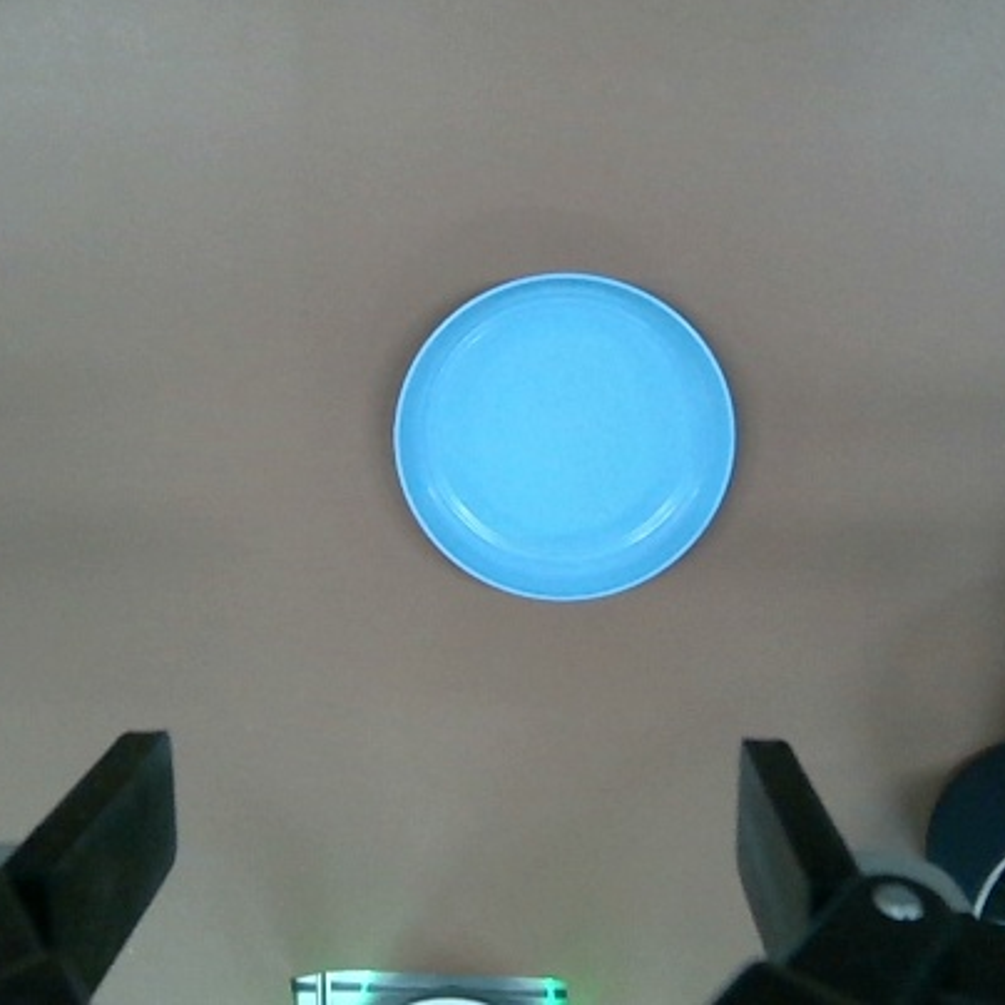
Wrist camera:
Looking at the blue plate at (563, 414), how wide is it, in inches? roughly 7.9in
